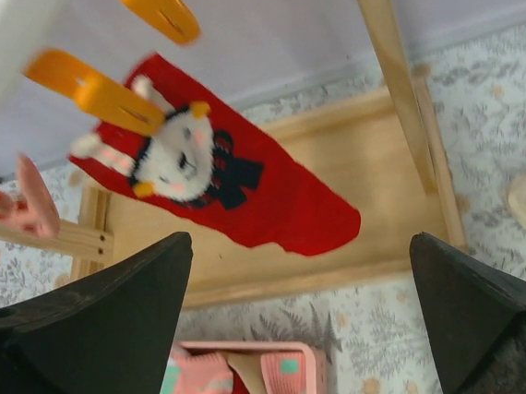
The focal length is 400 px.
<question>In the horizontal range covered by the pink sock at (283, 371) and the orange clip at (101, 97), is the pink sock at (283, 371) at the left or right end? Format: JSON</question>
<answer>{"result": "right"}</answer>
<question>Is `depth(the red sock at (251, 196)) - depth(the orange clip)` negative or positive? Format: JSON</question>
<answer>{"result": "positive"}</answer>
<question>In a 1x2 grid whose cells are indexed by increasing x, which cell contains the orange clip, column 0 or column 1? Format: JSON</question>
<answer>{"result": "column 0"}</answer>
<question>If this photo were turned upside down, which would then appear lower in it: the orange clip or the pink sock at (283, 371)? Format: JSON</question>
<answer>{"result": "the orange clip"}</answer>
